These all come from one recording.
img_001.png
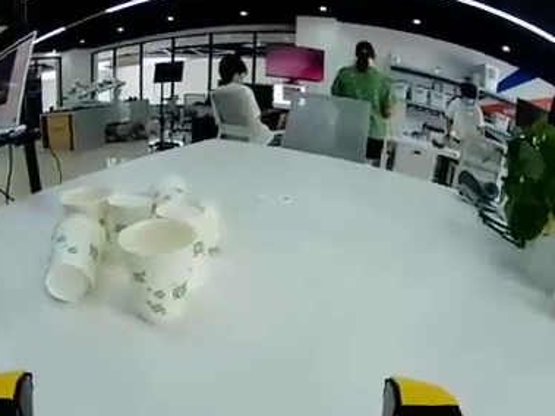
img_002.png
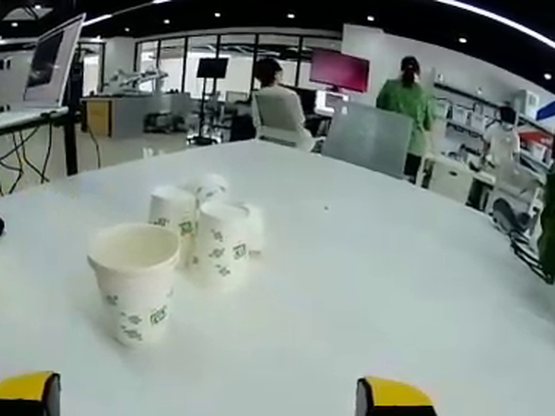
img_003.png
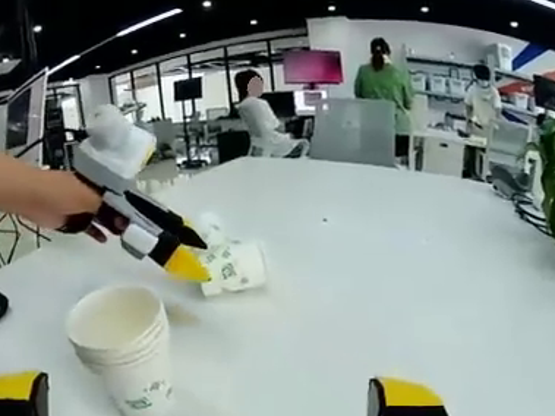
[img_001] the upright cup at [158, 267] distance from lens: 24 centimeters
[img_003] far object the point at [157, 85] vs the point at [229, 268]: the point at [157, 85]
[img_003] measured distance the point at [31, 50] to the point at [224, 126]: 441 centimeters
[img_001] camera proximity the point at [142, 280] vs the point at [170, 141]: the point at [142, 280]
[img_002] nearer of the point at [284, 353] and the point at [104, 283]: the point at [104, 283]
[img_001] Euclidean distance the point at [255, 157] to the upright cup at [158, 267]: 83 centimeters
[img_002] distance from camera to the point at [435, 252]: 55 centimeters
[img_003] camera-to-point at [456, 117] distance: 435 centimeters
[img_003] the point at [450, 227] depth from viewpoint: 59 centimeters
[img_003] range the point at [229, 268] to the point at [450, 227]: 50 centimeters
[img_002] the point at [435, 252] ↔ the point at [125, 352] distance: 55 centimeters
